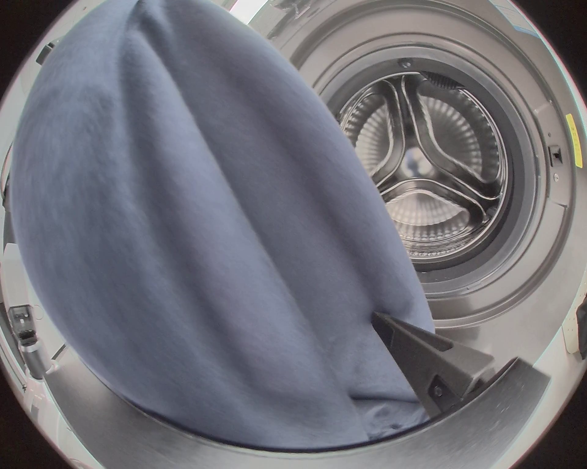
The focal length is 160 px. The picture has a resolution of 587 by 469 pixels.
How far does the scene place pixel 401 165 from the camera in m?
0.35

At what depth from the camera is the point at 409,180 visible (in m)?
0.36

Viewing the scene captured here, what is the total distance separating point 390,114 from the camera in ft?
1.04

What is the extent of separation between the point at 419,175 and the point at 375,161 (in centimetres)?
12.9

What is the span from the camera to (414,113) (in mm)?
271

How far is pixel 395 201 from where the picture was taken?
1.338 feet

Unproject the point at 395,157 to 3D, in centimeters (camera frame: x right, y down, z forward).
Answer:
(27.2, -20.4, 35.4)

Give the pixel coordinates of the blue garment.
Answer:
[201, 232]

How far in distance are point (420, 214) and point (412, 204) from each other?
3.7cm

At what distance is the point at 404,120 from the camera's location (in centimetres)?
29.7

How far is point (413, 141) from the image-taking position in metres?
0.30

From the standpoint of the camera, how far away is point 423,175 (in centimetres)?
32.1

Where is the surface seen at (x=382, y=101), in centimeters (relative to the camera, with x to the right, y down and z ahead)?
(24.2, -36.0, 31.9)
